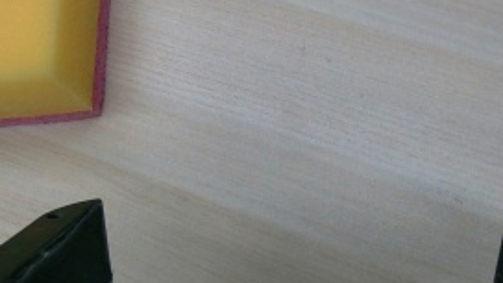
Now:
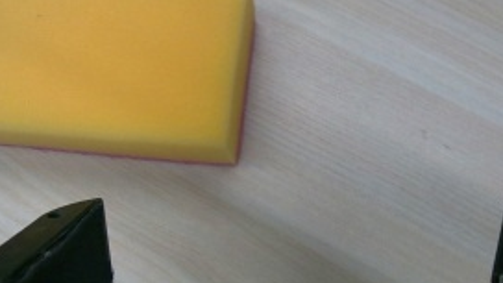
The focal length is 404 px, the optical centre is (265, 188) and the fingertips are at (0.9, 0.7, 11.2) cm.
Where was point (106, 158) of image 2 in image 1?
out of view
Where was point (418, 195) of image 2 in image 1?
[304, 114]
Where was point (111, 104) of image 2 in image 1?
out of view
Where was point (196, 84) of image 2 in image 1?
[14, 14]
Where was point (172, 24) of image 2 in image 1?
out of view
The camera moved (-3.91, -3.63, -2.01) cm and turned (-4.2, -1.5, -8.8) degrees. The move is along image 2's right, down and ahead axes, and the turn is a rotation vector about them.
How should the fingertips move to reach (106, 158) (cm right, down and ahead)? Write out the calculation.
In image 1: out of view, so can't triangulate
Estimated depth ≈ 16.9 cm
Right of the camera = (x - centre x) × depth / focal length = (106 - 265) × 16.9 / 404 = -6.7 cm
Down from the camera = (y - centre y) × depth / focal length = (158 - 188) × 16.9 / 404 = -1.3 cm
Offset = (right, down, depth) - fingertips = (-6.7, -1.3, 16.9) - (0.9, 0.7, 11.2) = (-7.6, -2.0, 5.7) cm
Would closing now pinch that exact spot? no
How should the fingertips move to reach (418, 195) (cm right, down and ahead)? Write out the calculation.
In image 1: (304, 114)
Lens distortion: small
Corrected for the turn = (304, 114) rotated by (4.2, 1.5, 8.8) degrees = (329, 91)
Parallax in y = 91 - 195 = -104 px
Pixels from centre = 91 - 188 = -97 px
Depth = (focal length × move down - pixels from centre × move ahead) / parallax = (404 × (-3.63) - (-97) × (-2.01)) / (-104) = (-1466.52 - 194.97) / (-104) = -1661.49 / (-104) = 16.0 cm
Right of the camera = (x - centre x) × depth / focal length = (418 - 265) × 16.0 / 404 = 6.1 cm
Down from the camera = (y - centre y) × depth / focal length = (195 - 188) × 16.0 / 404 = 0.3 cm
Offset = (right, down, depth) - fingertips = (6.1, 0.3, 16.0) - (0.9, 0.7, 11.2) = (5.2, -0.4, 4.8) cm
Would closing now pinch that exact spot? no
